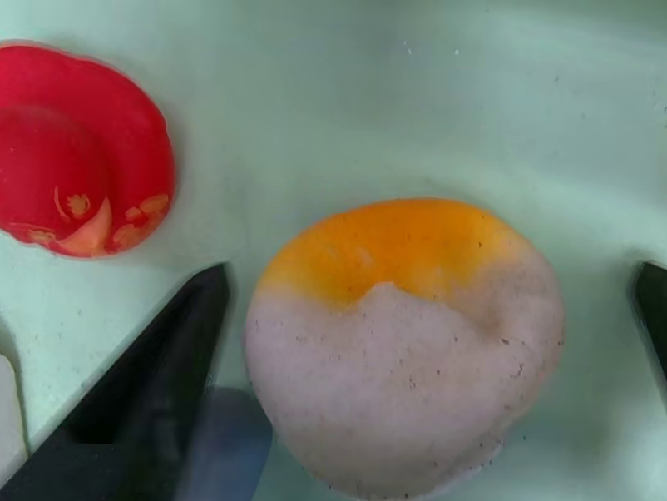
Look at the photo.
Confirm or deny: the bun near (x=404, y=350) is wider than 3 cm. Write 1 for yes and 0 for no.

1

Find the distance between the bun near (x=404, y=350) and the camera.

9.6 cm

